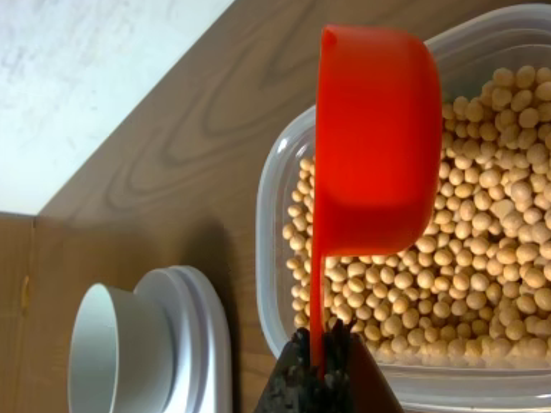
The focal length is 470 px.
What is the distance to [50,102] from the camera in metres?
0.613

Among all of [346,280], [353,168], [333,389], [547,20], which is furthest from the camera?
[346,280]

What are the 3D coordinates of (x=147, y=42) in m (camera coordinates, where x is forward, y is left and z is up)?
(0.499, 0.133, 0.172)

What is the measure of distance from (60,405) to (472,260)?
0.728 m

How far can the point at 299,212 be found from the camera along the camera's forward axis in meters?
0.216

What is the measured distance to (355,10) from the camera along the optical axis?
0.988 ft

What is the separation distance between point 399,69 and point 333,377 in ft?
0.215

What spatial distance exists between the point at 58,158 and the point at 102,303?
0.476m

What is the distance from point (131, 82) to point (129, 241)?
19.1cm

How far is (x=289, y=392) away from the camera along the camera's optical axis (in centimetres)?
7.5

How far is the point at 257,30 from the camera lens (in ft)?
1.312

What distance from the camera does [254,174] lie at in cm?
37.1

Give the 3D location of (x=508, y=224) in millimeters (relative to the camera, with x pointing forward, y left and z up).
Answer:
(154, -80, -6)

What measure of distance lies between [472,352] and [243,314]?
22.2cm

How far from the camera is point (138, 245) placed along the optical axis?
1.804ft

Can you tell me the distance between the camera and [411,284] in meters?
0.182

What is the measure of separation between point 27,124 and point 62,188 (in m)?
0.265

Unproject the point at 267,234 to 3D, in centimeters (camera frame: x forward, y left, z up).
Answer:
(21.7, 0.3, -1.3)

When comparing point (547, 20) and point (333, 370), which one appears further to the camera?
point (547, 20)

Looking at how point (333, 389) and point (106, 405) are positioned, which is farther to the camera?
point (106, 405)

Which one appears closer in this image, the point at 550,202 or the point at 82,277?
the point at 550,202

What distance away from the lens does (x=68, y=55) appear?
0.521 meters

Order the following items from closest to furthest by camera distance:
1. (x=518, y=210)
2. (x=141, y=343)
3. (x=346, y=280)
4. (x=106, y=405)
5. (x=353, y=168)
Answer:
(x=353, y=168) → (x=518, y=210) → (x=346, y=280) → (x=141, y=343) → (x=106, y=405)
